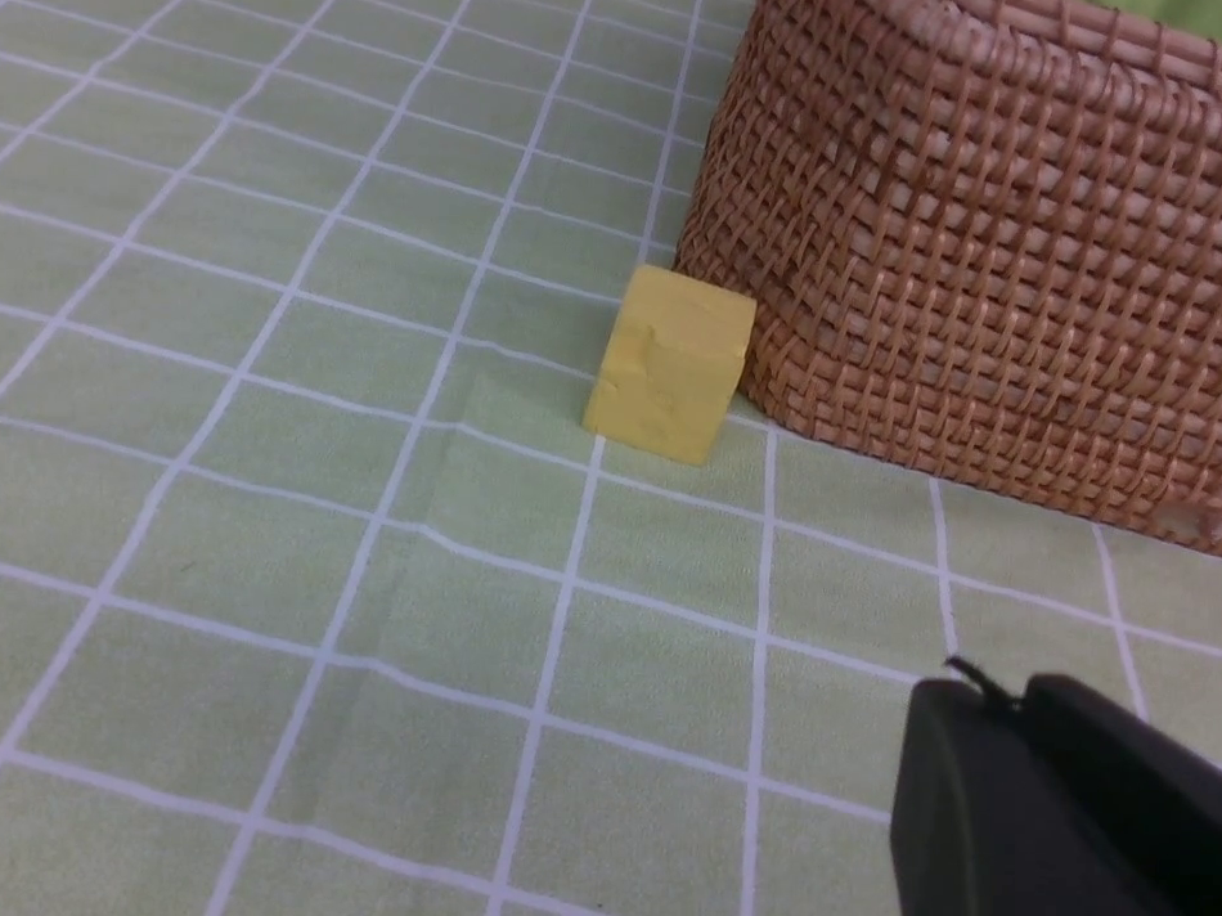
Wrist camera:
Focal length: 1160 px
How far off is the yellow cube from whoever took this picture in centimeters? 29.2 cm
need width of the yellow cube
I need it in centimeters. 3.4 cm
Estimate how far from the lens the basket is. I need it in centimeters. 28.1 cm
